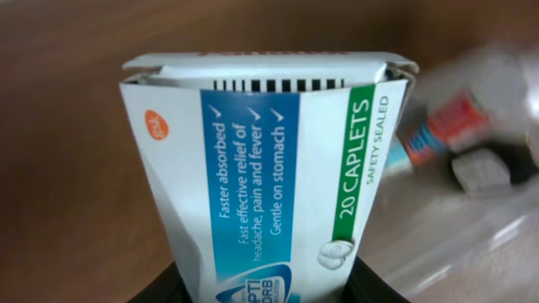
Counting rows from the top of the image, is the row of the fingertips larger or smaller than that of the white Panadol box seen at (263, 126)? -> The row number is larger for the fingertips.
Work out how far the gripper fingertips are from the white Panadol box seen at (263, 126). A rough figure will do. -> The gap is 0.06 m.
